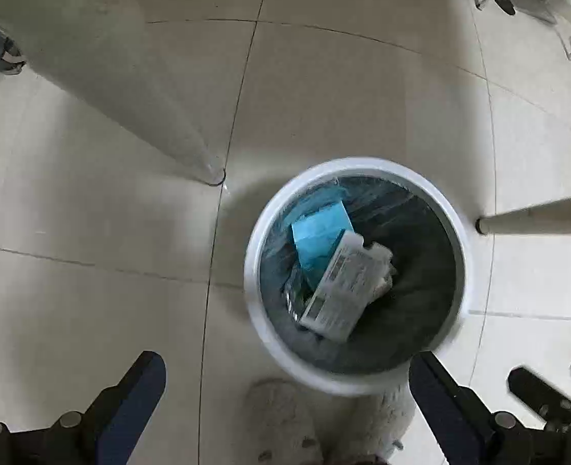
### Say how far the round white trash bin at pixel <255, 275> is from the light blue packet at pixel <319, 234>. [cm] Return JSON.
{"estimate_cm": 14.6}

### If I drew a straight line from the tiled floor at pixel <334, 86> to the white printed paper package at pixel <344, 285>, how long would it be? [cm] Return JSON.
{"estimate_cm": 41.6}

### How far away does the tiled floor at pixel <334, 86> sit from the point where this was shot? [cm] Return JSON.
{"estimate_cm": 59.5}

